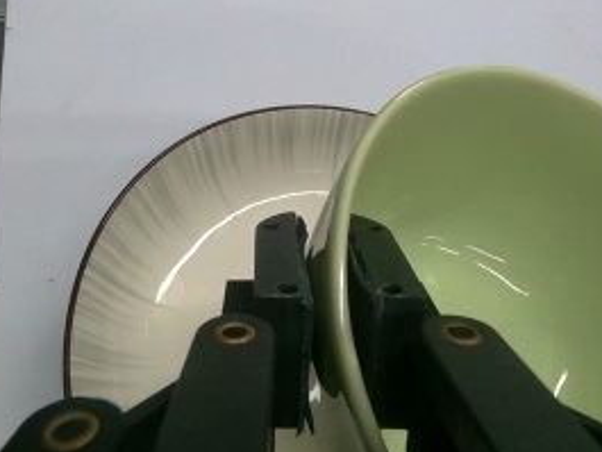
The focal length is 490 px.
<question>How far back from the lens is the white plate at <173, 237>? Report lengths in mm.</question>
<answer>166 mm.</answer>
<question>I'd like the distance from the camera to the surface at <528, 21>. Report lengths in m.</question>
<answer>0.346 m.</answer>
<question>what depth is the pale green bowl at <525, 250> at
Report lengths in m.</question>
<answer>0.146 m.</answer>
